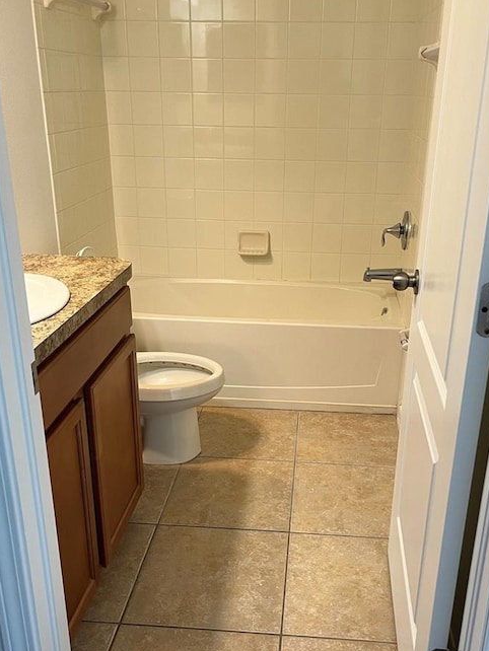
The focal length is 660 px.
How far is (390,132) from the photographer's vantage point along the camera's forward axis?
3210 millimetres

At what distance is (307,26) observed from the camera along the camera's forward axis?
10.2 ft

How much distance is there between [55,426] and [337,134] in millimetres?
2295

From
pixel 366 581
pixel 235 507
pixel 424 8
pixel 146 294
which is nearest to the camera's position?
pixel 366 581

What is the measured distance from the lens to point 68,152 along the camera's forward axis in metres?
2.85

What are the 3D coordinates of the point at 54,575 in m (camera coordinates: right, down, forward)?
(-0.35, 0.47, 1.21)

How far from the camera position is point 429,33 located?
270 cm

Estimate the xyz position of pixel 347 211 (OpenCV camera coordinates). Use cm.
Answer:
(52, -58, 335)

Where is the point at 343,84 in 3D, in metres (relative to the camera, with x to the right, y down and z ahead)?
(0.47, -1.15, 3.17)

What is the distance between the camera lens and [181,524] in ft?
7.29

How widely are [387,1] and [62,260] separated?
1991 mm

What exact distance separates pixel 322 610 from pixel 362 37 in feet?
8.24

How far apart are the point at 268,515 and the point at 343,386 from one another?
921mm

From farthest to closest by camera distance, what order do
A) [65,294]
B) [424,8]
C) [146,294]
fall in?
[146,294], [424,8], [65,294]

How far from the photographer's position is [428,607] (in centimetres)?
127

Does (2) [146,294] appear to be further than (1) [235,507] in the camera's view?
Yes

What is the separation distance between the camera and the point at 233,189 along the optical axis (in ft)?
11.1

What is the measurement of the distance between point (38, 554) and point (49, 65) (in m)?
2.08

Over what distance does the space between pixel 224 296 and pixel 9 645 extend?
2.48 metres

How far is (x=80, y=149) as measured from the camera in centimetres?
298

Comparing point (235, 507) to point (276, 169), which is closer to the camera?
point (235, 507)

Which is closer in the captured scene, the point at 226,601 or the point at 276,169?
the point at 226,601

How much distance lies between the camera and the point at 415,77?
306 cm
